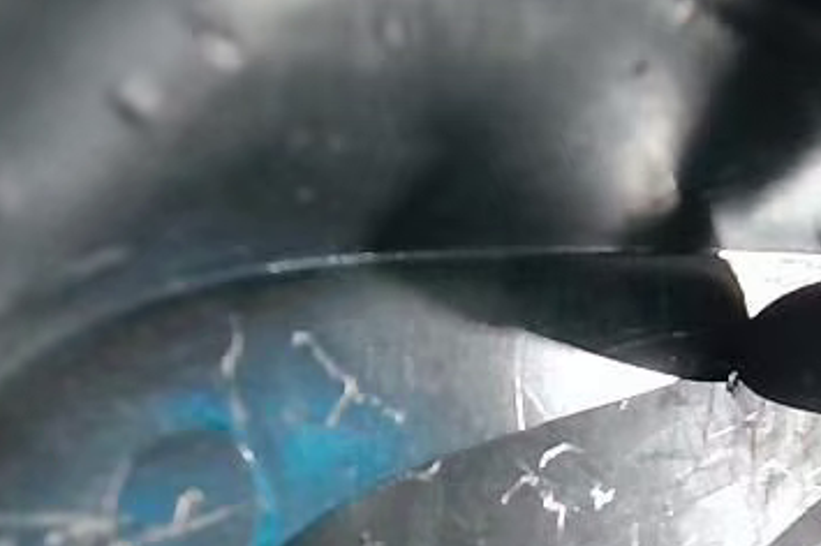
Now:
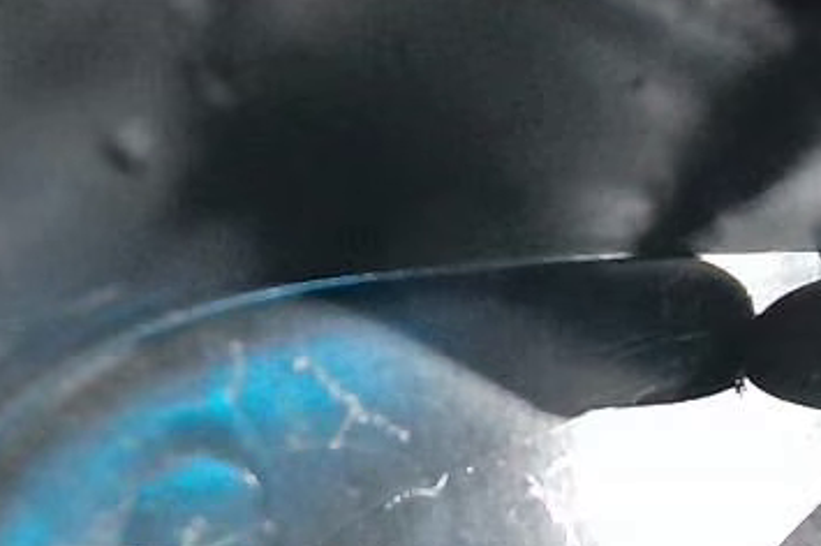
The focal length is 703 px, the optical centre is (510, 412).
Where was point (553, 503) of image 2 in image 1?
moved
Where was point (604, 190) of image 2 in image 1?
moved
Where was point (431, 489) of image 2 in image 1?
moved
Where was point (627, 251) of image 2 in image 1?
moved
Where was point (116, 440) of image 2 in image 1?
moved
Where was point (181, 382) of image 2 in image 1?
moved
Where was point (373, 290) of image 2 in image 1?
moved
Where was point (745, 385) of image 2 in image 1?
moved
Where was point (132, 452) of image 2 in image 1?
moved
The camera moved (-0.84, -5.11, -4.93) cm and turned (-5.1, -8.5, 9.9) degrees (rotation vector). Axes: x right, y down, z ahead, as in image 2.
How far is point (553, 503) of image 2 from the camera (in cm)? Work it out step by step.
Match in image 1: it moved, so can't triangulate
Depth by eye ≈ 8.9 cm
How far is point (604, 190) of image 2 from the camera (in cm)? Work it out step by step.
Match in image 1: it moved, so can't triangulate
Depth by eye ≈ 7.7 cm
